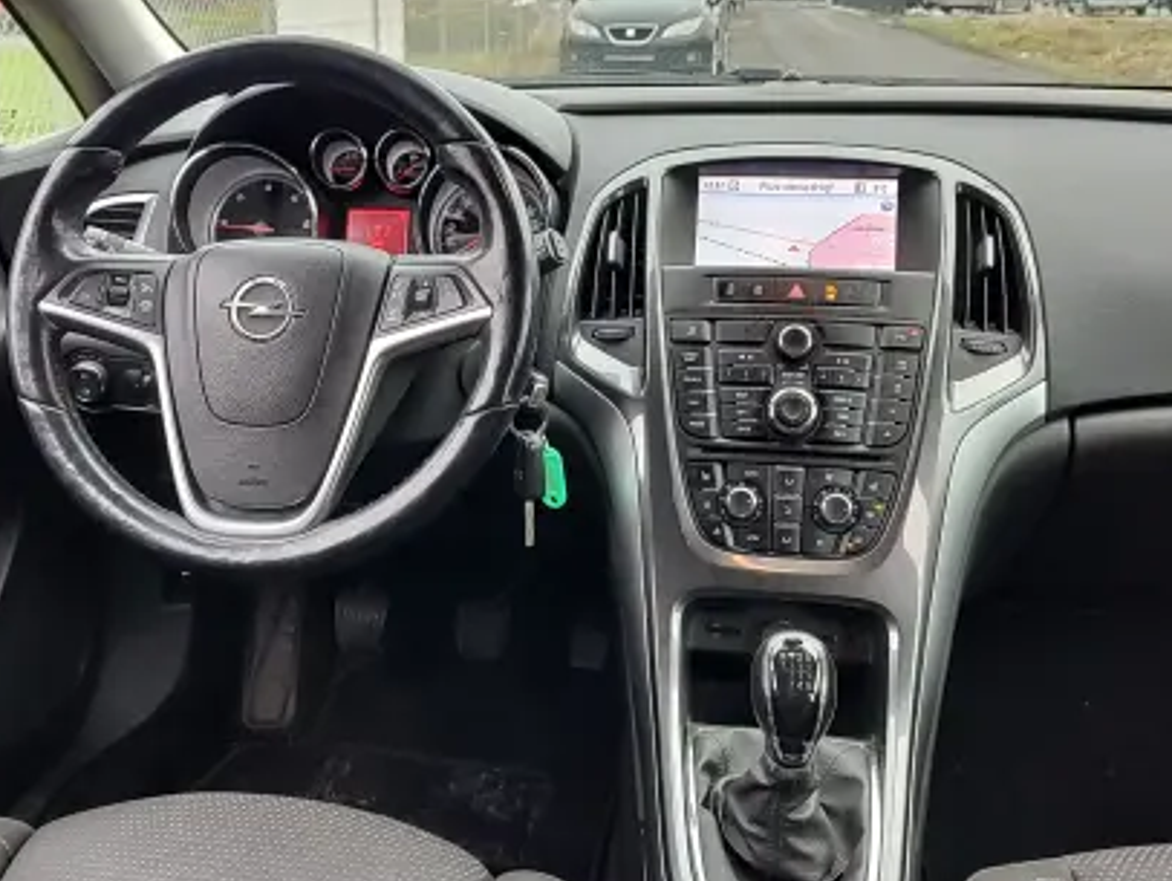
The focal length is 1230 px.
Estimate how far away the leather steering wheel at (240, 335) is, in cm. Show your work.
Endpoints: (8, 295), (539, 295)
True size ≈ 37.9 cm
Size in pixels = 539 - 8 = 531 px
Distance from the camera = focal length * true size / size in pixels = 1230 * 37.9 / 531 = 87.8 cm
